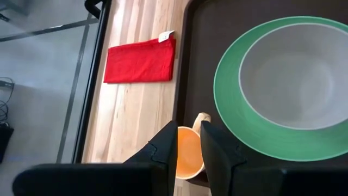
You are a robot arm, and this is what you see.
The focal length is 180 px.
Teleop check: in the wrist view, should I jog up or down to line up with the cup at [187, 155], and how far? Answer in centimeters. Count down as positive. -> +15.0
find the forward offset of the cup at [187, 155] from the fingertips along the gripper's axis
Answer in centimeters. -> 17.1
